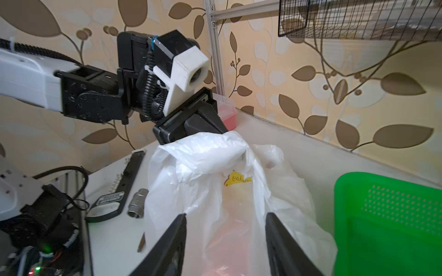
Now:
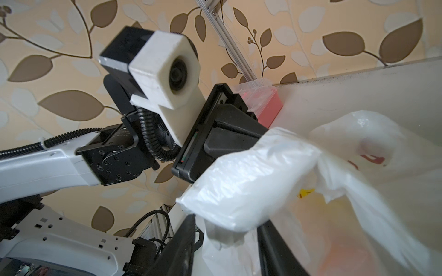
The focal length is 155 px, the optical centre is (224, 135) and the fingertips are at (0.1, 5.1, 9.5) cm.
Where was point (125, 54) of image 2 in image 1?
[173, 48]
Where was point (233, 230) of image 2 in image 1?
[193, 171]
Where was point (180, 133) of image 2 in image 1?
[171, 106]
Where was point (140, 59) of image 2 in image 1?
[182, 57]
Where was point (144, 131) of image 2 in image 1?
[146, 92]
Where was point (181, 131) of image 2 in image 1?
[172, 105]
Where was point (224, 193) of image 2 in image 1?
[198, 150]
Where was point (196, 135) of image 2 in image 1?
[180, 113]
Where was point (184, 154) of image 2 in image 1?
[168, 121]
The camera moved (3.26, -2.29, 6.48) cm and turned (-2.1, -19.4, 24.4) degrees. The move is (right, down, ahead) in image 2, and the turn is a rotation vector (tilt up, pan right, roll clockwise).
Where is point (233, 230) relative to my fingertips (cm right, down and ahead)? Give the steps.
In image 1: (193, 171)
Lens distortion: small
Without the rotation = (193, 171) rotated by (2.1, 19.4, -24.4) degrees = (261, 164)
Disparity in y = 164 - 230 = -66 px
Pixels from centre = 164 - 135 = 29 px
Depth = (focal length * move down - pixels from centre * move ahead) / disparity = (155 * (-2.29) - 29 * 6.48) / (-66) = (-354.95 - 187.92) / (-66) = -542.87 / (-66) = 8.2 cm
Right of the camera ≈ 0.5 cm
Down from the camera ≈ 4.7 cm
Offset = (right, down, depth) - fingertips = (0.5, 4.7, 8.2) - (0.1, 5.1, 9.5) = (0.4, -0.4, -1.3) cm
If I closed now, would that point be between the fingertips? yes
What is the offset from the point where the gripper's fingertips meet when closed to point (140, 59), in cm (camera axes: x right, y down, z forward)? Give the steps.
In image 1: (182, 57)
Lens distortion: small
Without the rotation = (182, 57) rotated by (2.1, 19.4, -24.4) degrees = (206, 68)
Disparity in x = 206 - 140 = 66 px
Pixels from centre = 206 - 224 = -18 px
Depth = (focal length * move right - pixels from centre * move ahead) / disparity = (155 * 3.26 - (-18) * 6.48) / 66 = (505.3 - (-116.64)) / 66 = 621.94 / 66 = 9.4 cm
Right of the camera ≈ -5.1 cm
Down from the camera ≈ -4.3 cm
Offset = (right, down, depth) - fingertips = (-5.1, -4.3, 9.4) - (0.1, 5.1, 9.5) = (-5.2, -9.4, -0.1) cm
If I closed now, would that point be between the fingertips? no
